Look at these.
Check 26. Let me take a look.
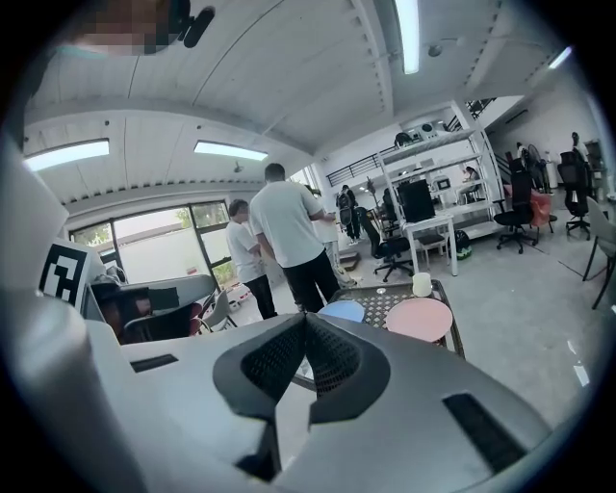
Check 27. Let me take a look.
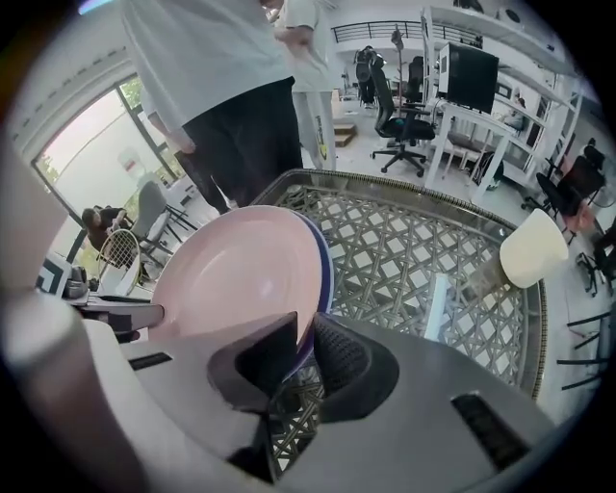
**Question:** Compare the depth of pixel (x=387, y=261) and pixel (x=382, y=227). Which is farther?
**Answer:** pixel (x=382, y=227)

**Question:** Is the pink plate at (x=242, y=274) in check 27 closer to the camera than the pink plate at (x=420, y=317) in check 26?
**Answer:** Yes

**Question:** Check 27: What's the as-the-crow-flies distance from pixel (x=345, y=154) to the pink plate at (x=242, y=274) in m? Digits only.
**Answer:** 2.07

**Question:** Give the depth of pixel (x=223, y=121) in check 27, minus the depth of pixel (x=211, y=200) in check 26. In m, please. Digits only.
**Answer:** -2.80

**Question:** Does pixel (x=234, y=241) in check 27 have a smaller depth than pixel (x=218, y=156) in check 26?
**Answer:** Yes

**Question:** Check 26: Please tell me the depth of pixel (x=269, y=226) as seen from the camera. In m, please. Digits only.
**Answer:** 1.11

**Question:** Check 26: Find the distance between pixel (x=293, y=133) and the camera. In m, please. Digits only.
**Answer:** 2.33

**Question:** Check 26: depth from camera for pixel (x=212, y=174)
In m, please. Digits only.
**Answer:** 2.66

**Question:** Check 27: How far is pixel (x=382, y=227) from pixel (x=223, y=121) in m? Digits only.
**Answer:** 0.62

